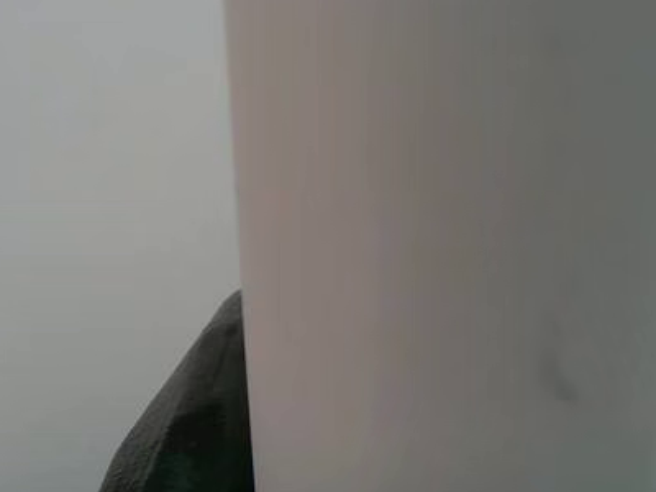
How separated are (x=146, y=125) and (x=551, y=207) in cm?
49.1

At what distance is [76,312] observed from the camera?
1.672ft

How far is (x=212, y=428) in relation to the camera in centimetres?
6.3

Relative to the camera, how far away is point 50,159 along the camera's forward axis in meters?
0.475

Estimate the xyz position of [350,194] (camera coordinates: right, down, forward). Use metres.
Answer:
(0.002, -0.004, 0.055)

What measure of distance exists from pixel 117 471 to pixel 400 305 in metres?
0.032

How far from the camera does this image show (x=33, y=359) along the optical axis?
0.494 meters

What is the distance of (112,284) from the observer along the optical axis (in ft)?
1.716

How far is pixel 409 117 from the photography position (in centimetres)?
5.2

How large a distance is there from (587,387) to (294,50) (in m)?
0.038

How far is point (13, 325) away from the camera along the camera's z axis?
482 mm

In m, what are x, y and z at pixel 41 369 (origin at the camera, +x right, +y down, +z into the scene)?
(-0.213, 0.093, 0.498)

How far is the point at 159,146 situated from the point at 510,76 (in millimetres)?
496

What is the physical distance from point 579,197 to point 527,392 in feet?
0.056

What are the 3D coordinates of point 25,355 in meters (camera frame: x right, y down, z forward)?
(-0.221, 0.080, 0.490)

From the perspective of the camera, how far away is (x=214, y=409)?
0.212 ft

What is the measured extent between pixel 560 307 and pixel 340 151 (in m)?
0.022

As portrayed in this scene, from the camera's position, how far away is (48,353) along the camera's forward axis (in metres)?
0.500
